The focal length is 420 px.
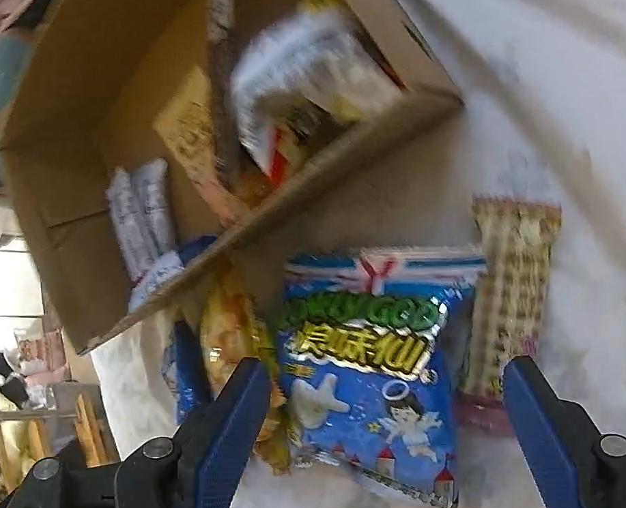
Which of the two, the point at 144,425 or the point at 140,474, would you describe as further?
the point at 144,425

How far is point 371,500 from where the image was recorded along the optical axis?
0.191 metres

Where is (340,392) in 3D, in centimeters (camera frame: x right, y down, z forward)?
(1.0, 5.6, 16.5)

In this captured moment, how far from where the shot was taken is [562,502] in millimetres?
60

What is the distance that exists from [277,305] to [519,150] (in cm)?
15.7

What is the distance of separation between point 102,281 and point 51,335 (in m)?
2.285

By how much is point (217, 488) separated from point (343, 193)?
0.170 meters

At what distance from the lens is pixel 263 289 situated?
0.256 m

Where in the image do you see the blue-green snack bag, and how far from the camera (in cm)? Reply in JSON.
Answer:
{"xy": [375, 368], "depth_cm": 15.7}

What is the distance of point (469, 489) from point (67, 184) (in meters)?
0.353

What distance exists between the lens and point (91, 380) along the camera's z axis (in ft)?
5.668

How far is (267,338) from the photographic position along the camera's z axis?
0.202 m

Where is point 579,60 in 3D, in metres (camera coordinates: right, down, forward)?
(0.110, -0.085, 0.139)

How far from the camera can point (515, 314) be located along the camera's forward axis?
0.149 meters

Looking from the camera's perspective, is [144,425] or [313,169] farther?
[144,425]

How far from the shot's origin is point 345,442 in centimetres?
15.9

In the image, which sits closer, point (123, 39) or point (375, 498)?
point (375, 498)

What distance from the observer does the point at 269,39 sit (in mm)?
177
